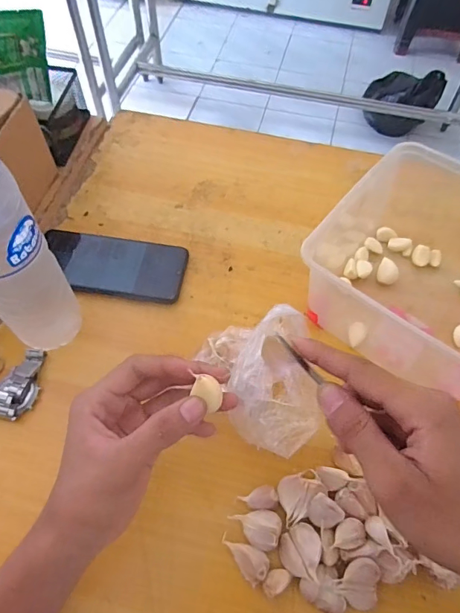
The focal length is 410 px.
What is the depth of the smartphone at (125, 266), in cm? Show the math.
Edge pixels: (49, 247), (186, 267)
True size across the view ≈ 15.0 cm
Apparent size = √((186 − 49)² + (267 − 247)²) = 138 px
Depth = focal length × true size / apparent size = 410 × 15.0 / 138 = 44.6 cm
